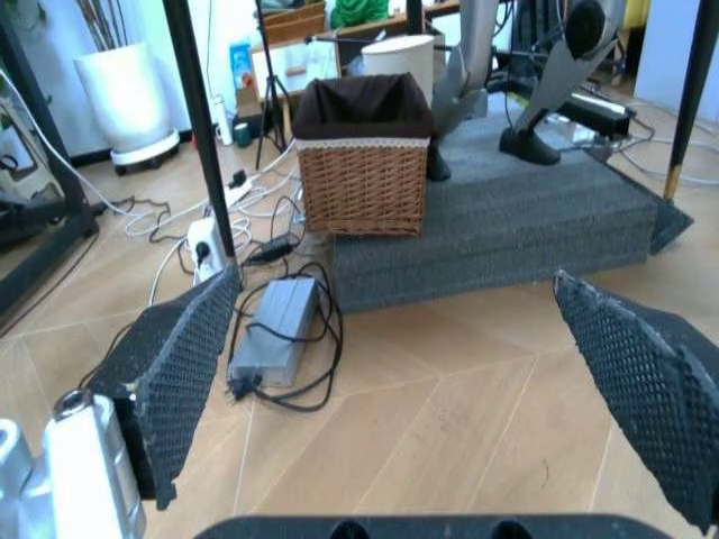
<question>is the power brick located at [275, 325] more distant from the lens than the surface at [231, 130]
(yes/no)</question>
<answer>no</answer>
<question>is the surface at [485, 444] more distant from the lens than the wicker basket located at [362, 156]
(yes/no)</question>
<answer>no</answer>
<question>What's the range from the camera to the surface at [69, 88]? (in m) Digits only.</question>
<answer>2.375</answer>
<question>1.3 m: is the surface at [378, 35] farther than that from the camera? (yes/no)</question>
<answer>yes</answer>
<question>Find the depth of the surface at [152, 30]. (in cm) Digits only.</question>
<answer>226.6</answer>
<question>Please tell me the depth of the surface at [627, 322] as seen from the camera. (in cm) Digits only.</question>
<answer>9.7</answer>
